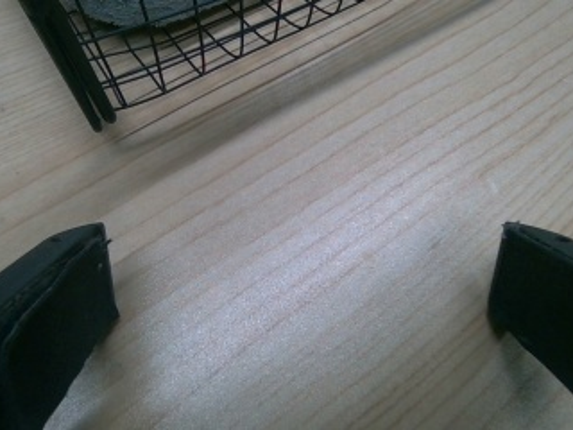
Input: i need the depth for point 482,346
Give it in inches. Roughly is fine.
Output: Approx. 4 in.
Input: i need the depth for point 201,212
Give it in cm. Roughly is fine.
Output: Approx. 11 cm.
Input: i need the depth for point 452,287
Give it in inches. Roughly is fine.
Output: Approx. 4 in.
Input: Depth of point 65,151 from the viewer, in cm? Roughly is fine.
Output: Approx. 12 cm.
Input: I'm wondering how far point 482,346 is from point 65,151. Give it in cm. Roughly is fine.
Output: Approx. 13 cm.
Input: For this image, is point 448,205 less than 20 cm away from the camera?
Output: Yep.
